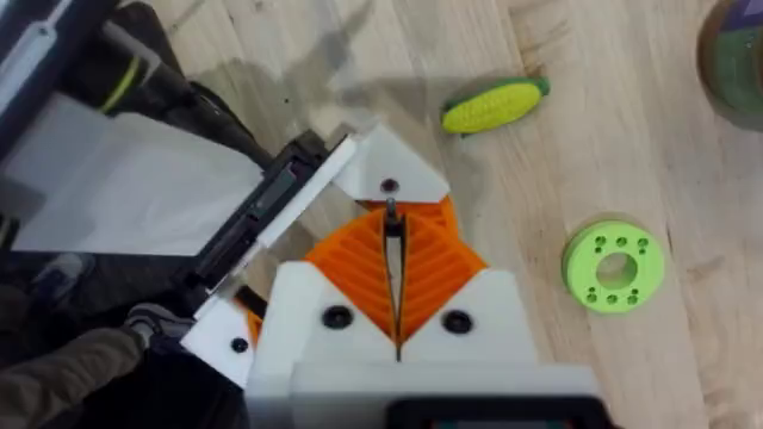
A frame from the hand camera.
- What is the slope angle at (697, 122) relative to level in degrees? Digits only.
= 0
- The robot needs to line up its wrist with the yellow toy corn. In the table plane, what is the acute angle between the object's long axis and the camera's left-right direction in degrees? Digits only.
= 22
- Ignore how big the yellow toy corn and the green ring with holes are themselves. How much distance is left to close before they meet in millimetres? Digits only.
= 123
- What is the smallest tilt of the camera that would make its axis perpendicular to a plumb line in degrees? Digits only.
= 75
